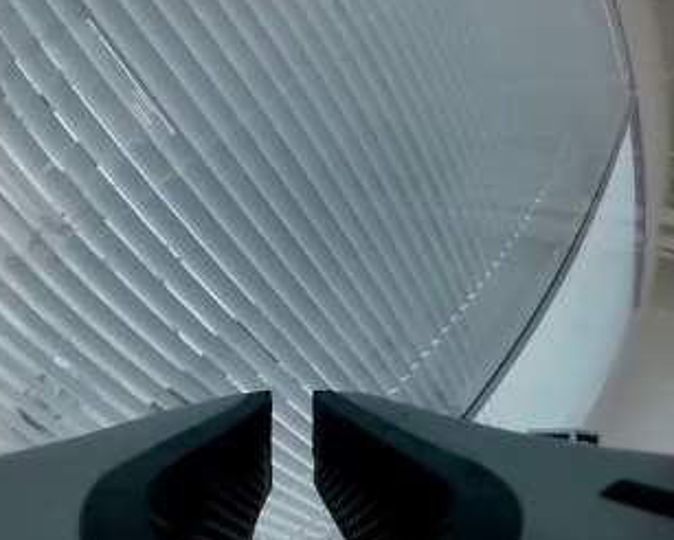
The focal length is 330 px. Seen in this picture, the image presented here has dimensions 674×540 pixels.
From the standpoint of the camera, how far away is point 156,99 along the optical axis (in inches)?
8.21

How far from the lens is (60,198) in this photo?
18.7 cm

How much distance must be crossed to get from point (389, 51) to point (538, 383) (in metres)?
0.74

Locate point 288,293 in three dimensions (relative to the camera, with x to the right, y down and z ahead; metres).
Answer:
(-0.046, 0.023, 0.314)

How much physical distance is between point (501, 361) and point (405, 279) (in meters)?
0.30

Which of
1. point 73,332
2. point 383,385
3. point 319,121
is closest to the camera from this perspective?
point 73,332

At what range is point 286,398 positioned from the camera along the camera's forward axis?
1.129 feet

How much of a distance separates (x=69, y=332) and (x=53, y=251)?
6.8 centimetres

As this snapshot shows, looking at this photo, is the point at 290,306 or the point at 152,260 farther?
the point at 290,306

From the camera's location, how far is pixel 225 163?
25.2 centimetres

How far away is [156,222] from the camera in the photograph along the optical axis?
0.764ft

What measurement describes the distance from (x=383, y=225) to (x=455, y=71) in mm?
223

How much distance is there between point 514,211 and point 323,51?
392 millimetres

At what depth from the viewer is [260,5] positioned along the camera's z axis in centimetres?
22.8

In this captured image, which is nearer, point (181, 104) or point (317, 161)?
point (181, 104)

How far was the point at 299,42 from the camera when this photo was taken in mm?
257

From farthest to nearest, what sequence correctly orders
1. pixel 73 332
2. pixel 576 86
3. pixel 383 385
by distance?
pixel 576 86
pixel 383 385
pixel 73 332

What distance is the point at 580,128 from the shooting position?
2.013 ft

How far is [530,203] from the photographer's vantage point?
0.53 m

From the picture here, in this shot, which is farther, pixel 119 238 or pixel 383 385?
pixel 383 385

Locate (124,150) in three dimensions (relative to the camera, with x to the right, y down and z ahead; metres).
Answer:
(-0.158, -0.088, 0.205)

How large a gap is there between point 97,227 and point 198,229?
80mm

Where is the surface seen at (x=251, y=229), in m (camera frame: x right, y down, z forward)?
(-0.074, -0.035, 0.279)
